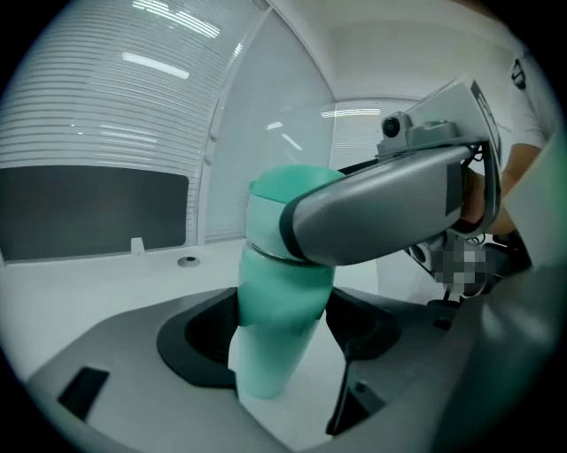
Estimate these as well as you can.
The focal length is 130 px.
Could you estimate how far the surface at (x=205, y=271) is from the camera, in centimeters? The depth is 32.5 cm.
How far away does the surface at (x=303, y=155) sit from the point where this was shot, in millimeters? Roughly 954 mm.
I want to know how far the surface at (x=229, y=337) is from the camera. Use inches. The depth is 2.6 in.
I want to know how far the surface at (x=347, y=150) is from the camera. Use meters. It's 1.267 m away.
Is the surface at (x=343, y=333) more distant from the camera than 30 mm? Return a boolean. True
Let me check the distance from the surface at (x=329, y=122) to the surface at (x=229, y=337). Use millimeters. Just about 1768 mm.
